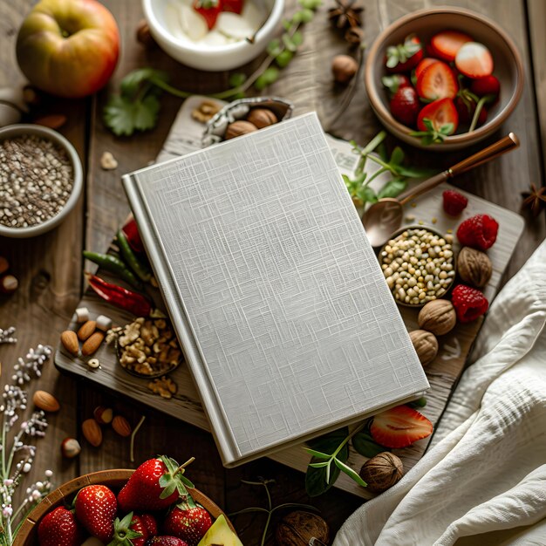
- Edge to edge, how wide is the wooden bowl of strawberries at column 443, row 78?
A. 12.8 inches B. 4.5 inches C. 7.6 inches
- B.
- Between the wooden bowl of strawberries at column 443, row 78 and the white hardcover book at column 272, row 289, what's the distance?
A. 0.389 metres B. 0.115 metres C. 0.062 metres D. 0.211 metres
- D.
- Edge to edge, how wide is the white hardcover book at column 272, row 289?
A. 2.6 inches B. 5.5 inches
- B.
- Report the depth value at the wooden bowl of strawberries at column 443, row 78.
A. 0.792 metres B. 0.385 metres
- A.
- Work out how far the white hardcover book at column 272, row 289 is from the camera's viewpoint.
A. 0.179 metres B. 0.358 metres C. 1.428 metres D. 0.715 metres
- D.
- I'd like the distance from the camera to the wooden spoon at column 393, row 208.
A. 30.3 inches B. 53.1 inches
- A.
